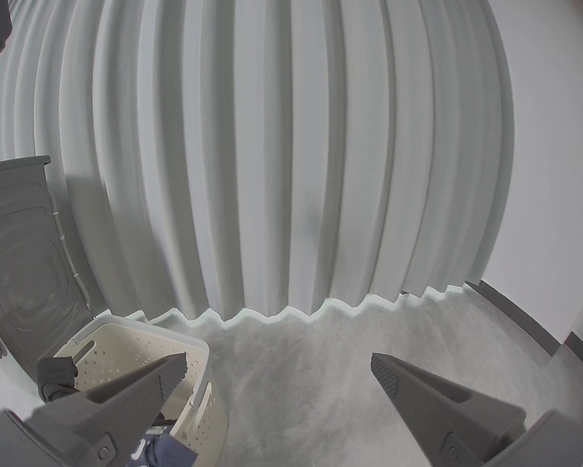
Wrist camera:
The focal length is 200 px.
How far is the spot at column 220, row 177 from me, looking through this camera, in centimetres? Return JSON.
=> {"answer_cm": 68.2}
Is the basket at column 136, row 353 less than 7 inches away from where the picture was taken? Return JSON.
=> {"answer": false}
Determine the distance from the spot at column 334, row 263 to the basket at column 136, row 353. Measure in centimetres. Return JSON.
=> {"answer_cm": 85.2}
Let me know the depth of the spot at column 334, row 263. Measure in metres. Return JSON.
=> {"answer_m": 0.928}
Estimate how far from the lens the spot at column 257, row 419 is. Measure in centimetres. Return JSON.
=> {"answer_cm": 44.3}
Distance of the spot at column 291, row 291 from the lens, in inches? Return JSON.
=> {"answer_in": 36.0}
